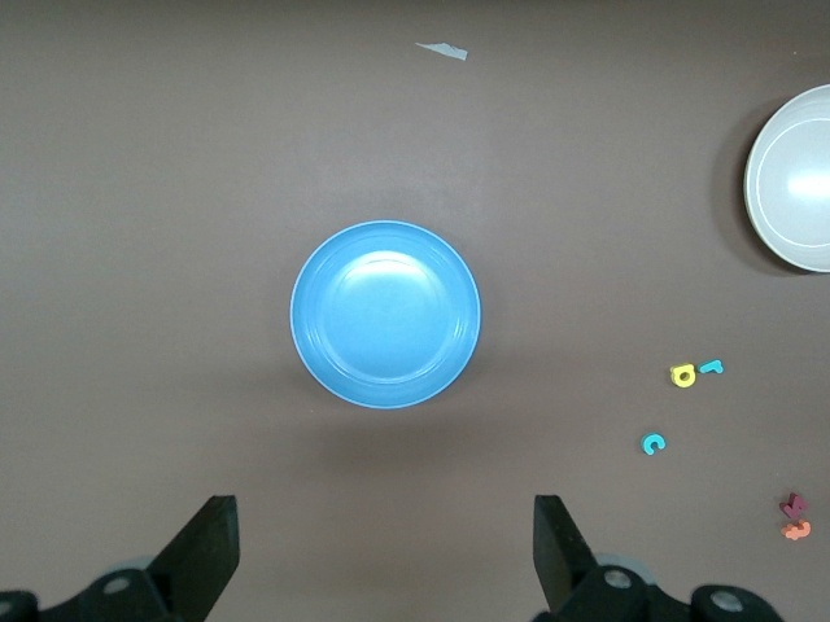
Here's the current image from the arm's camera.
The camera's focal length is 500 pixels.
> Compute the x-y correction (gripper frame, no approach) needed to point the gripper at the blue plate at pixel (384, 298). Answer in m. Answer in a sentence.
The sideways and vertical offset from the gripper's axis to the blue plate at pixel (384, 298) is 0.027 m left and 0.048 m up.
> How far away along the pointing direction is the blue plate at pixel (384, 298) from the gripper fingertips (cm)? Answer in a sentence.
To be level with the blue plate at pixel (384, 298), the gripper must still advance 38.2 cm.
